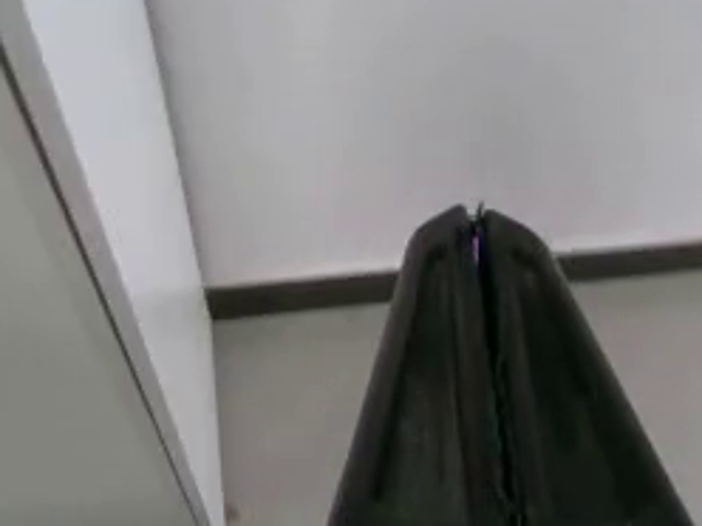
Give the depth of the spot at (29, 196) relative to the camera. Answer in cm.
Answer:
Roughly 45.0 centimetres from the viewpoint.
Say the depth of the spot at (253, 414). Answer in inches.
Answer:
45.3 inches, roughly.
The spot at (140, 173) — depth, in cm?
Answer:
63.8 centimetres, roughly.
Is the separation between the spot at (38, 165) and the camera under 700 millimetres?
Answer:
Yep
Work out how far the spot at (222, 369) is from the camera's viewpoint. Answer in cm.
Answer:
It's about 117.5 centimetres away.
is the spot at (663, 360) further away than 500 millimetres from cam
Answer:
Yep
